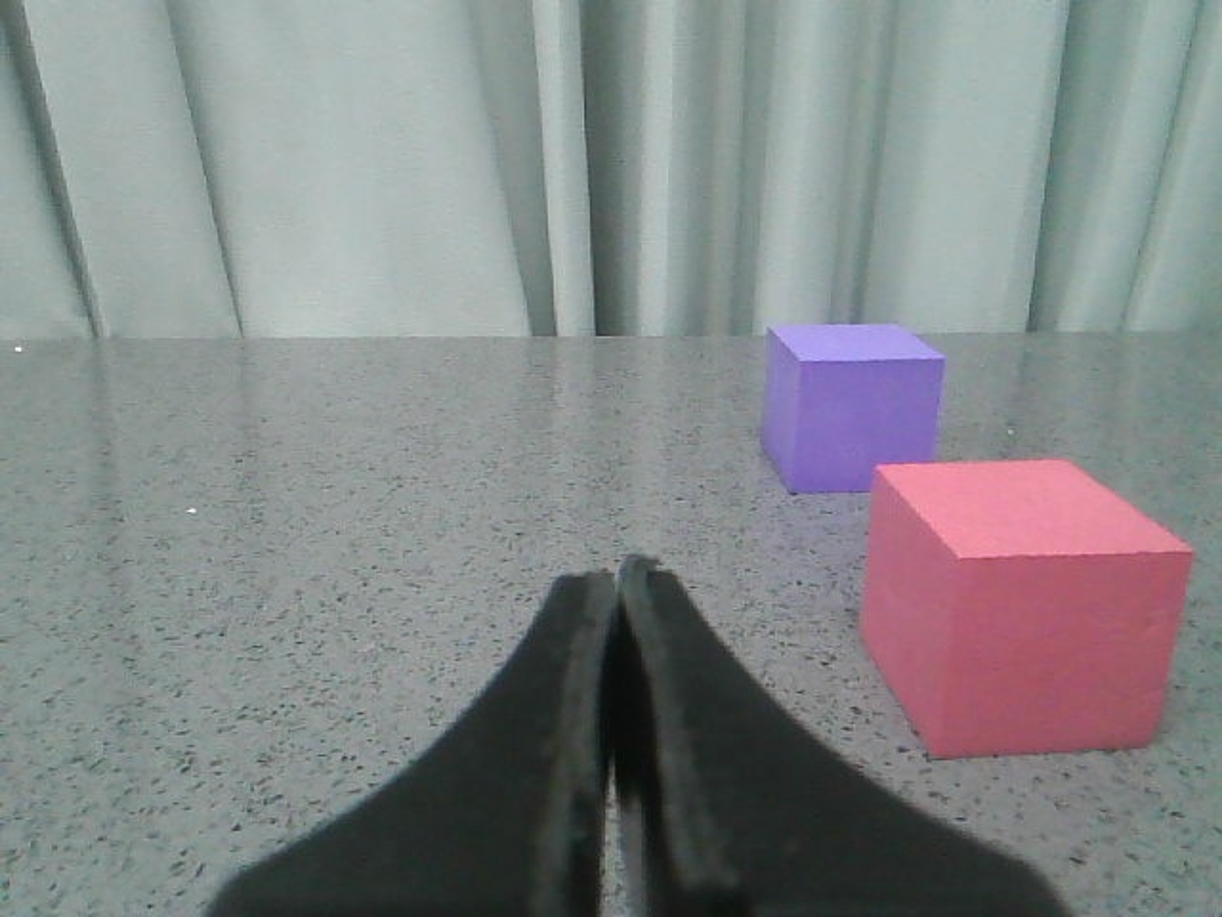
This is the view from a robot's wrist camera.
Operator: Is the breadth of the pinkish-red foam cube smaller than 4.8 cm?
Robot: no
